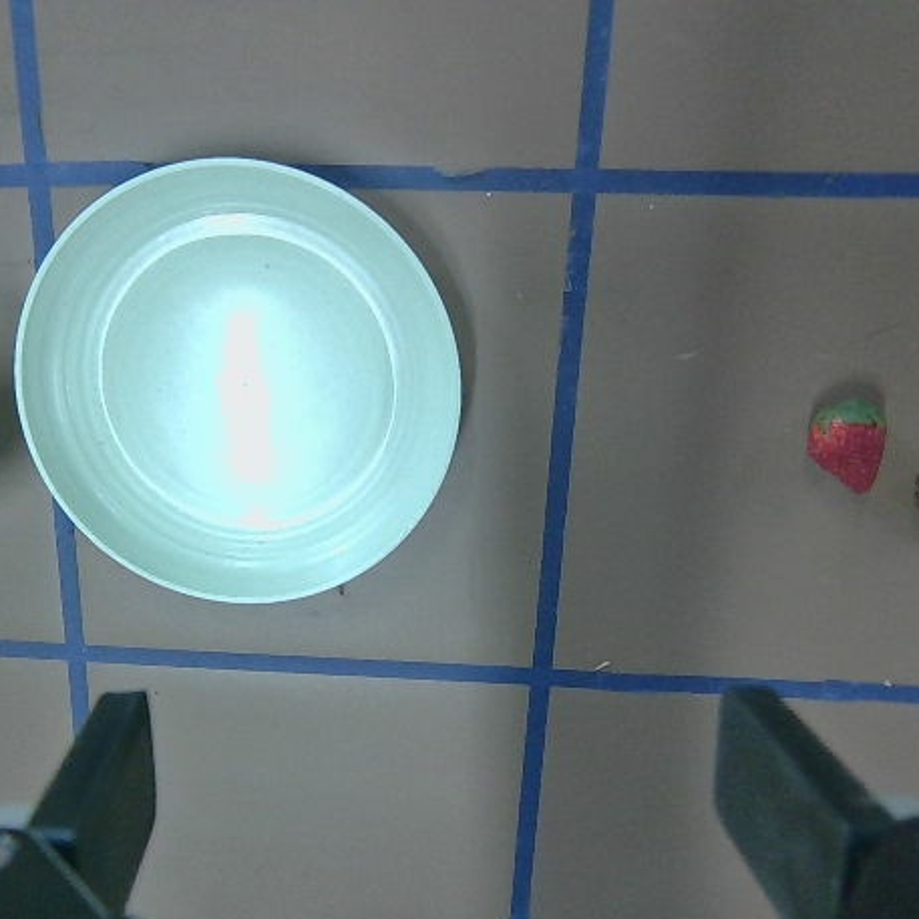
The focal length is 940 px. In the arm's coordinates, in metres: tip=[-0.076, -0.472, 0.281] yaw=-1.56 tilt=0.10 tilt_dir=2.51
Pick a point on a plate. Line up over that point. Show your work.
Plate: at (240, 377)
Where the gripper would land: (442, 397)
Error right in the picture ≈ -0.092 m
Error up in the picture ≈ 0.007 m
Picture right, in the arm's axes = (cos(yaw), sin(yaw)) = (cos(-1.56), sin(-1.56)) = (0.011, -1.000)
Picture up, in the arm's axes = (-sin(yaw), cos(yaw)) = (1.000, 0.011)
Move = error right * picture right + error up * picture up = -0.092 * (0.011, -1.000) + 0.007 * (1.000, 0.011) = (0.006, 0.092) m
New position = tip + move = (-0.076, -0.472) + (0.006, 0.092) = (-0.070, -0.380) m
Distance to move = sqrt(0.006^2 + 0.092^2) = 0.092 m
Lined up before the move (within 0.02 m)? 0.092 >= 0.02, so no
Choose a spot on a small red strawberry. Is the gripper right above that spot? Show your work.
Small red strawberry: at (847, 431)
Where the gripper would land: (442, 397)
Error right in the picture ≈ 0.171 m
Error up in the picture ≈ -0.015 m
Picture right, in the arm's axes = (cos(yaw), sin(yaw)) = (cos(-1.56), sin(-1.56)) = (0.011, -1.000)
Picture up, in the arm's axes = (-sin(yaw), cos(yaw)) = (1.000, 0.011)
Move = error right * picture right + error up * picture up = 0.171 * (0.011, -1.000) + (-0.015) * (1.000, 0.011) = (-0.013, -0.171) m
New position = tip + move = (-0.076, -0.472) + (-0.013, -0.171) = (-0.089, -0.643) m
Distance to move = sqrt((-0.013)^2 + (-0.171)^2) = 0.171 m
Lined up (within 0.02 m)? 0.171 >= 0.02, so no
